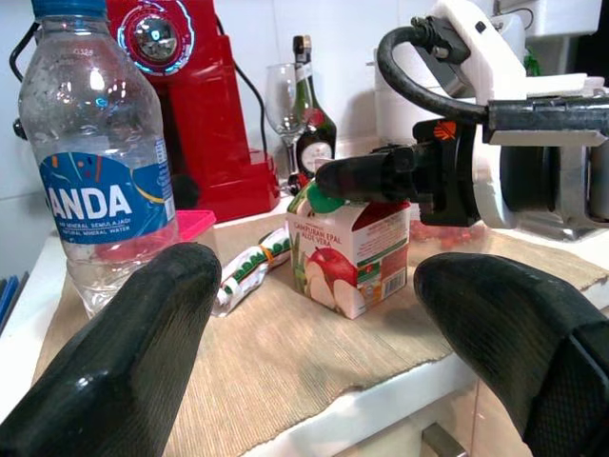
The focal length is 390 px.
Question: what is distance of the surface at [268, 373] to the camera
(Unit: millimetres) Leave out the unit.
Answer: 236

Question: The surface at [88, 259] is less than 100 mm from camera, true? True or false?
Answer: false

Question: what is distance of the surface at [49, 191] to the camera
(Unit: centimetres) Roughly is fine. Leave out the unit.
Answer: 19

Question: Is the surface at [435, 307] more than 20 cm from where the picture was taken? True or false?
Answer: false

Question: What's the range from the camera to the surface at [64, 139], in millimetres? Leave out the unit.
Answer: 175

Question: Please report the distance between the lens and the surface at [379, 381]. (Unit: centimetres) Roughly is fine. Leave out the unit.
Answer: 22

